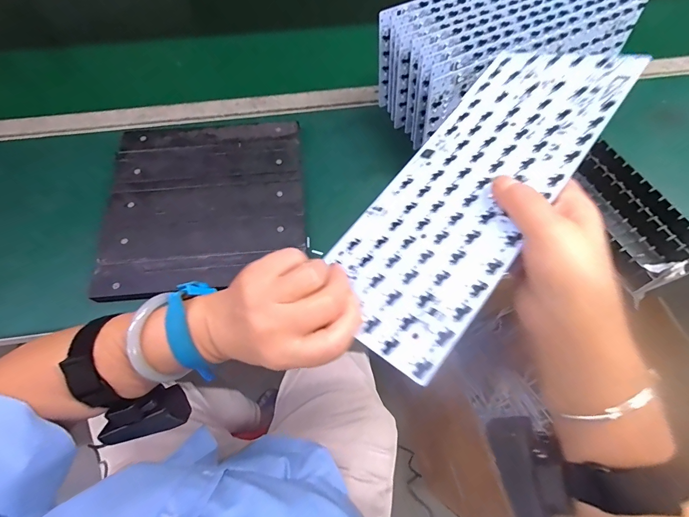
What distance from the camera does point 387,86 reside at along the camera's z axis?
0.490 meters

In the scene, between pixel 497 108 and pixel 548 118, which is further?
pixel 497 108

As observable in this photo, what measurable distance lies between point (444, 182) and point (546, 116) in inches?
3.83

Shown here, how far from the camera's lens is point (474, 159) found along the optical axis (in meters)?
0.288

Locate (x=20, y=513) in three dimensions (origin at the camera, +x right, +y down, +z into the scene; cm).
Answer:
(-22.4, 17.6, 24.6)

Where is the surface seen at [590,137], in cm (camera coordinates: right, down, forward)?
(17.7, -8.8, 25.7)

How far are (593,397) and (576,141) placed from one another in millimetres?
177

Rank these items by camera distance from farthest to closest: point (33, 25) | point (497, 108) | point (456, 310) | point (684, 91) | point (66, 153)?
point (33, 25)
point (684, 91)
point (66, 153)
point (497, 108)
point (456, 310)

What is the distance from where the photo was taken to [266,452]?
1.519ft

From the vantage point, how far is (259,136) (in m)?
0.504

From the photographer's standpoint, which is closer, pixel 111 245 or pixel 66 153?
pixel 111 245

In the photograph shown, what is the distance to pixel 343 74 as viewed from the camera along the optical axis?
74.4cm

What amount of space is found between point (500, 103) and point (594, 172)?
0.256 meters

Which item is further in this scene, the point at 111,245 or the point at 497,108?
the point at 111,245

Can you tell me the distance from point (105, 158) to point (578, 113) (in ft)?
1.839

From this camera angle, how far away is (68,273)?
1.412ft

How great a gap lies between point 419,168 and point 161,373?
273 mm

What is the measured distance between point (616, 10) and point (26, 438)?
0.722 metres

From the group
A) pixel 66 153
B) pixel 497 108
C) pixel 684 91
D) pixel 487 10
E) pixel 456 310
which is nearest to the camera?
pixel 456 310

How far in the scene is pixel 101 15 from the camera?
84.5 cm

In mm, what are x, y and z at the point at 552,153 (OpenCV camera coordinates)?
(154, -78, 263)

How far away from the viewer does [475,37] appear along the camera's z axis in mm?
407

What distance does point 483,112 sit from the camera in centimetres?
31.6
